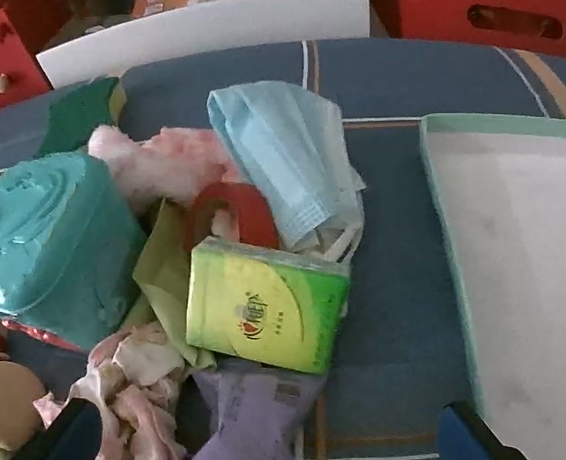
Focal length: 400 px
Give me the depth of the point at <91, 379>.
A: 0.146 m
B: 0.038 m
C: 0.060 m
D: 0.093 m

A

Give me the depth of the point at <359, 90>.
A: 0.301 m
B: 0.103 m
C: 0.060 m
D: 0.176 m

A

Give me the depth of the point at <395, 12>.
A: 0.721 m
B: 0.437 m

B

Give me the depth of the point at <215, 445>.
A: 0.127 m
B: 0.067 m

A

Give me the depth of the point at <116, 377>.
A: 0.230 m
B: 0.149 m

B

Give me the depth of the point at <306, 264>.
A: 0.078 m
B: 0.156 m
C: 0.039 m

B

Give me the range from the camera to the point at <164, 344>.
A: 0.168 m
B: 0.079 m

A

